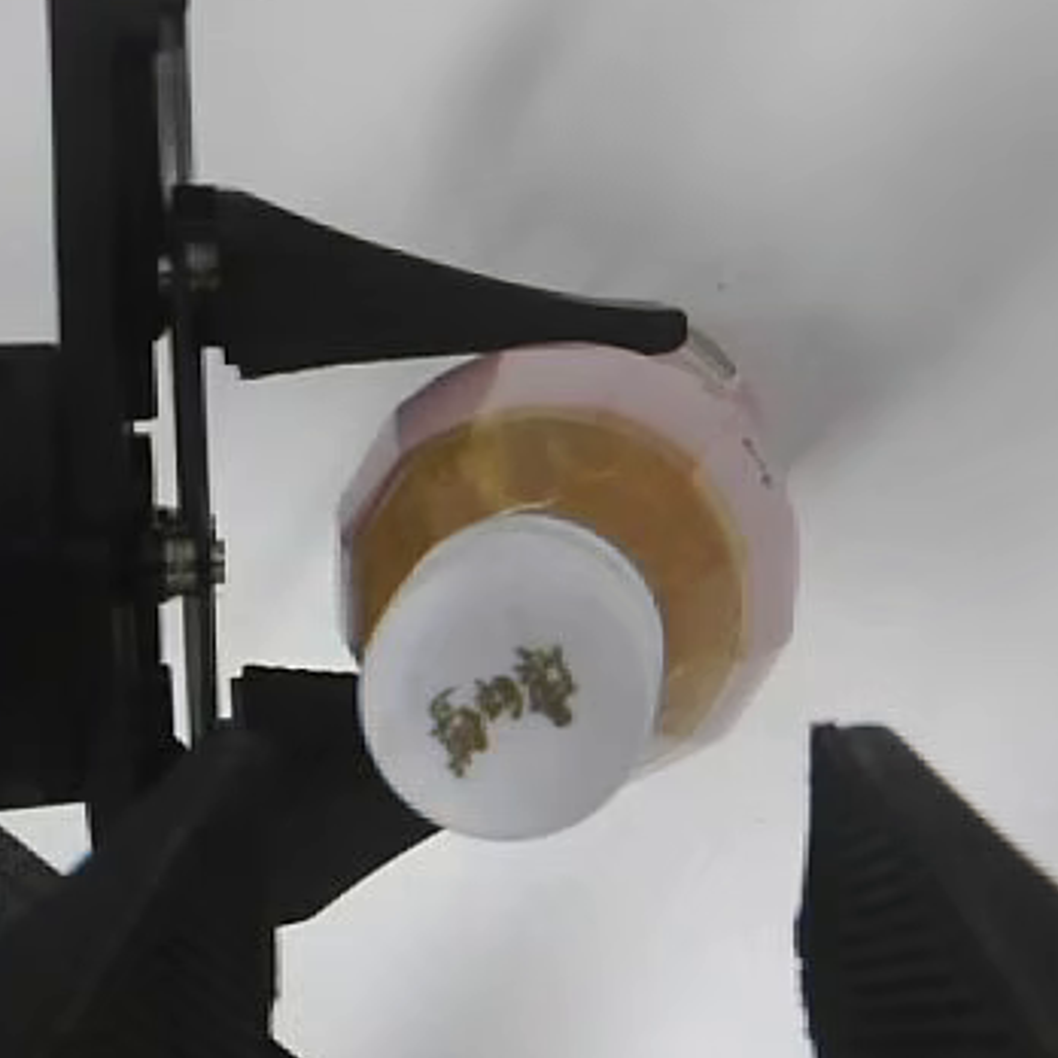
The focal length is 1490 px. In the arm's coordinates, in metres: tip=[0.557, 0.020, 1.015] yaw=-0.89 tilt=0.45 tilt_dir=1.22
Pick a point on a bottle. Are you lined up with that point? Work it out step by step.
Bottle: pixel (563, 524)
Spot straight below the gripper: (617, 753)
Offset right in the picture ≈ -0.009 m
Offset up in the picture ≈ 0.024 m
Picture right, in the arm's axes = (cos(yaw), sin(yaw)) = (cos(-0.89), sin(-0.89)) = (0.629, -0.777)
Picture up, in the arm's axes = (-sin(yaw), cos(yaw)) = (0.777, 0.629)
Move = offset right × picture right + offset up × picture up = -0.009 × (0.629, -0.777) + 0.024 × (0.777, 0.629) = (0.013, 0.022) m
New position = tip + move = (0.557, 0.020) + (0.013, 0.022) = (0.570, 0.042) m
Distance to move = √(0.013² + 0.022²) = 0.026 m
Lined up (within 0.02 m)? 0.026 ≥ 0.02, so no
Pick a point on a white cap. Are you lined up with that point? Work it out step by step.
White cap: pixel (509, 682)
Spot straight below the gripper: (617, 753)
Offset right in the picture ≈ -0.012 m
Offset up in the picture ≈ 0.008 m
Picture right, in the arm's axes = (cos(yaw), sin(yaw)) = (cos(-0.89), sin(-0.89)) = (0.629, -0.777)
Picture up, in the arm's axes = (-sin(yaw), cos(yaw)) = (0.777, 0.629)
Move = offset right × picture right + offset up × picture up = -0.012 × (0.629, -0.777) + 0.008 × (0.777, 0.629) = (-0.001, 0.014) m
New position = tip + move = (0.557, 0.020) + (-0.001, 0.014) = (0.556, 0.034) m
Distance to move = √((-0.001)² + 0.014²) = 0.014 m
Lined up (within 0.02 m)? 0.014 < 0.02, so yes
